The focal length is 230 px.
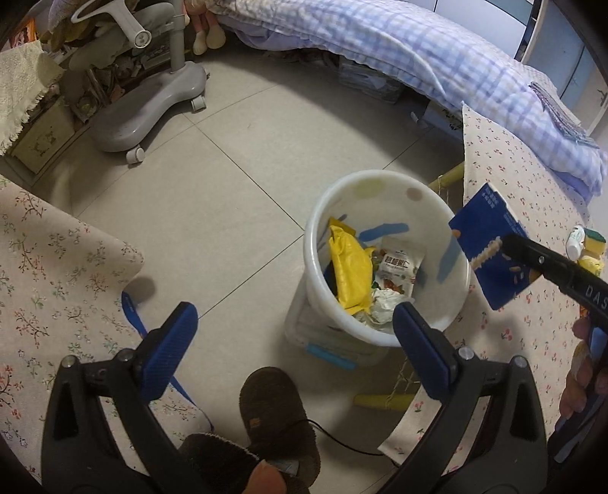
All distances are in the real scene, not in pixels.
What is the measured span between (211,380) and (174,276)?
0.253 metres

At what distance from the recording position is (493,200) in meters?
0.134

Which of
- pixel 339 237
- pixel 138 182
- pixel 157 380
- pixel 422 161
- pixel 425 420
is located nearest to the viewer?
pixel 157 380

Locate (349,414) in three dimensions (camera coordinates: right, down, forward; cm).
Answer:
(11.6, 36.7, 38.2)

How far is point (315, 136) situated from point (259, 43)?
0.628m

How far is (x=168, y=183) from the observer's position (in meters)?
0.609

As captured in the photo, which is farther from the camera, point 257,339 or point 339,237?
point 257,339

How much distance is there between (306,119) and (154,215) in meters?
0.570

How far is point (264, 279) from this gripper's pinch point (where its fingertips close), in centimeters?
38.0

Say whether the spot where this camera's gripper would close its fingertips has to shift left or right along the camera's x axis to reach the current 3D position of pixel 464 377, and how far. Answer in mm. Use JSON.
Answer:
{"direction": "right", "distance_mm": 56}

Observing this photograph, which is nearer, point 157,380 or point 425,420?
point 157,380

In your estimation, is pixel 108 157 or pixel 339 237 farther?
pixel 108 157

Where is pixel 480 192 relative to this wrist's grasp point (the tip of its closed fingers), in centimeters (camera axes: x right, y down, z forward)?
(15.2, -7.3, 1.3)

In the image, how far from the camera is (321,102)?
0.772m

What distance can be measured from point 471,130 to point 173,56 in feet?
3.561

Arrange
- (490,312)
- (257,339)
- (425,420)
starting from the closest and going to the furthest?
(425,420) → (490,312) → (257,339)

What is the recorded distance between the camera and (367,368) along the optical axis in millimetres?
425

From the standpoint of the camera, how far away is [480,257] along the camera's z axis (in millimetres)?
149

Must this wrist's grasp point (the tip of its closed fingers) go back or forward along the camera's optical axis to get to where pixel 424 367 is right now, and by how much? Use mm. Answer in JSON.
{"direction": "back", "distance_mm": 61}

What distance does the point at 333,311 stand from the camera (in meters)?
0.179

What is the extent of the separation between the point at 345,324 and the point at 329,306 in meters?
0.020

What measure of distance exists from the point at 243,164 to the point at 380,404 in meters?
0.668

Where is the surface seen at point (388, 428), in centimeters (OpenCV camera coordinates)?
(21.0, 42.2, 36.3)

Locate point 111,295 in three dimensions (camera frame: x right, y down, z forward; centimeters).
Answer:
(-36.9, 11.3, 35.5)

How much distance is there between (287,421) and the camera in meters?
0.304

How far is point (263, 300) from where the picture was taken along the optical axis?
48.3 centimetres

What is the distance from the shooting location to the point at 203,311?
1.533 feet
